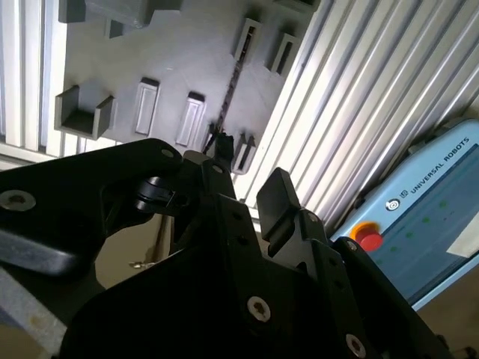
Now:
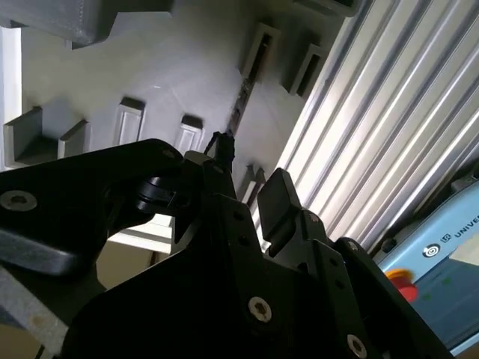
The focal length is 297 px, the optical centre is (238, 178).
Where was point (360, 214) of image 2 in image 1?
[335, 177]
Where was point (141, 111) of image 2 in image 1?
[156, 88]
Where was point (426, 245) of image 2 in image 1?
[388, 200]
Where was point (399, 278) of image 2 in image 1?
[367, 229]
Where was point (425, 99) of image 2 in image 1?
[382, 78]
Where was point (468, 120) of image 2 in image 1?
[418, 95]
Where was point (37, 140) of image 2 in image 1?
[75, 113]
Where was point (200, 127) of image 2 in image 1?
[203, 101]
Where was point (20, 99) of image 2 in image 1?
[63, 79]
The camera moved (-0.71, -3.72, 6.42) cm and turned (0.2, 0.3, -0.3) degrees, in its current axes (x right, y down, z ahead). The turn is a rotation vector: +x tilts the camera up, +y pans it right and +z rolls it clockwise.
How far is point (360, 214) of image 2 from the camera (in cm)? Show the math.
In image 1: (335, 177)
Lens distortion: small
With the camera's turn undone = (335, 177) rotated by (-0.2, -0.3, 0.3) degrees = (333, 179)
Shift in y = 179 - 214 = -35 px
Pixels from centre = 179 - 178 = 1 px
Depth = (focal length * move down - pixels from centre * move ahead) / shift = (297 * (-3.72) - 1 * 6.42) / (-35) = (-1104.84 - 6.42) / (-35) = -1111.26 / (-35) = 31.8 cm
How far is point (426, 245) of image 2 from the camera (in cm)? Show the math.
In image 1: (388, 200)
Lens distortion: small
With the camera's turn undone = (388, 200) rotated by (-0.2, -0.3, 0.3) degrees = (386, 202)
Shift in y = 202 - 245 = -43 px
Pixels from centre = 202 - 178 = 24 px
Depth = (focal length * move down - pixels from centre * move ahead) / shift = (297 * (-3.72) - 24 * 6.42) / (-43) = (-1104.84 - 154.08) / (-43) = -1258.92 / (-43) = 29.3 cm
